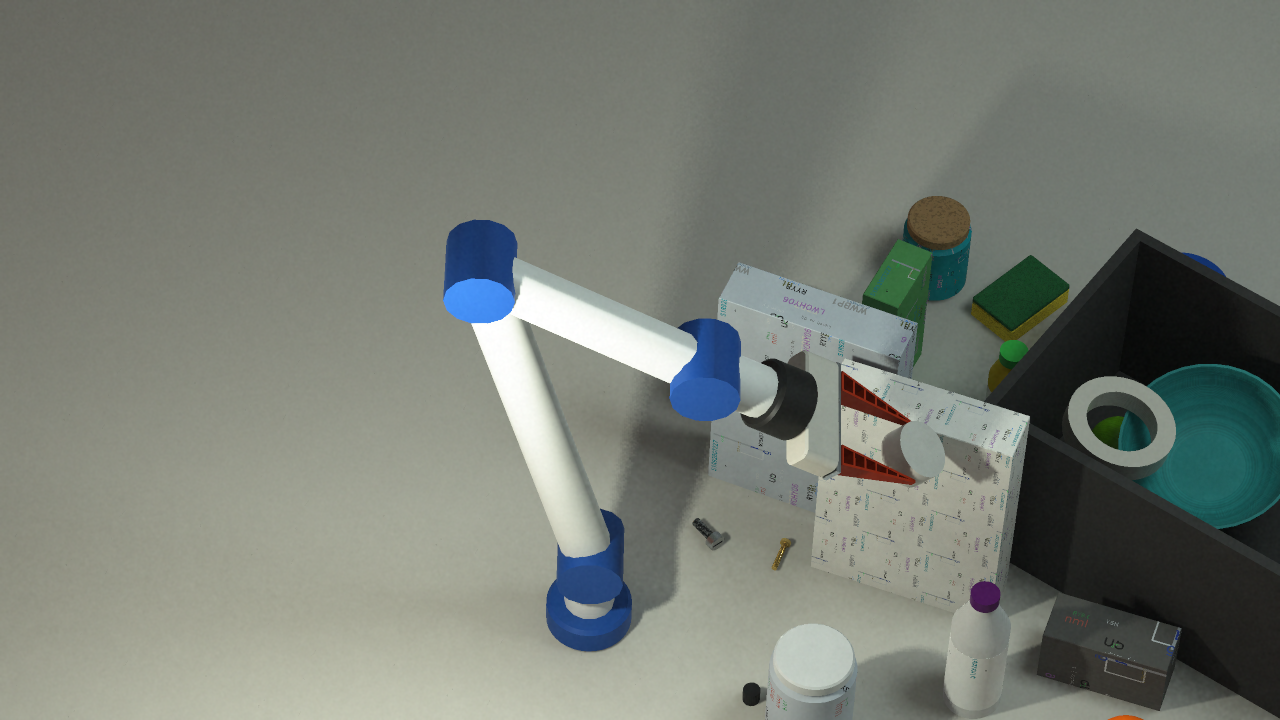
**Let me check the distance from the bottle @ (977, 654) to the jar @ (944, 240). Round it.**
2 feet

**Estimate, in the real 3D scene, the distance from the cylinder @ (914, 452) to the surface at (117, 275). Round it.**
3 feet

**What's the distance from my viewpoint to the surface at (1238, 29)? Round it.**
18 feet

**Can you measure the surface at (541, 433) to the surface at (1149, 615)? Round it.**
2 feet

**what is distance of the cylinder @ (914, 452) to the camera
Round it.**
16 feet

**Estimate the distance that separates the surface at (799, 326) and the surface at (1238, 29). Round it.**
3 feet

